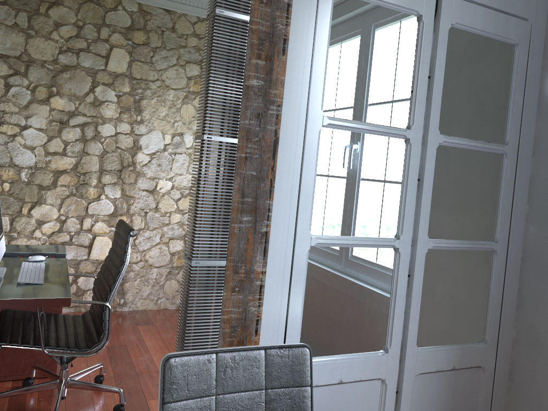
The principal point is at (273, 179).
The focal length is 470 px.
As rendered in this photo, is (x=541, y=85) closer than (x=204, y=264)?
No

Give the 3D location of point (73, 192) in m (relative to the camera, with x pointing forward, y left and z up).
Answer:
(4.09, 1.73, -0.12)

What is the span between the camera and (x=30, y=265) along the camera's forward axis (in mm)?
2635

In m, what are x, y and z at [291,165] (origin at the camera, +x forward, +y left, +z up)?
(1.64, -0.06, 0.05)

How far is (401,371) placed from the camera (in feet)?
6.31

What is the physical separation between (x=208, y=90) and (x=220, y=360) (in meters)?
0.79

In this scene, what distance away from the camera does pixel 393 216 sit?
1859mm

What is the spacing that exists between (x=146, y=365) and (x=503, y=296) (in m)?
2.32

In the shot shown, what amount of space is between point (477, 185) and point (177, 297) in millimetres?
3259

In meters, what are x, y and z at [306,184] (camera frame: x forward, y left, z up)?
(1.67, -0.11, -0.02)

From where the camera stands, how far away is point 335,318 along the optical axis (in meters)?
1.77

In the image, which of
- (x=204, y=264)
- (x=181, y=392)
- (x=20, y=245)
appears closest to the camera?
(x=181, y=392)

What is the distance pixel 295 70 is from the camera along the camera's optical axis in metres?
1.63

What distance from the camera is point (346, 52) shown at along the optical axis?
1.73 metres

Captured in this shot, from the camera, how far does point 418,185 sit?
75.4 inches

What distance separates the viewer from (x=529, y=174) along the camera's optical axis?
7.08 feet

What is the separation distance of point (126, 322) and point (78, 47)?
7.81ft

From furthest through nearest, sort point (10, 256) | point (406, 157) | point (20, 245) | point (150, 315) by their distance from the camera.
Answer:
point (150, 315) > point (20, 245) > point (10, 256) > point (406, 157)

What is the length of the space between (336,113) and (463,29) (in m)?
0.71

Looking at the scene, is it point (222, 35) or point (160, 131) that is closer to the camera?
point (222, 35)

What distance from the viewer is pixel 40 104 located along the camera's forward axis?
394 centimetres

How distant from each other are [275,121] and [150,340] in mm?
2706

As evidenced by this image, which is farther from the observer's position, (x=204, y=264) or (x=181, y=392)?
(x=204, y=264)
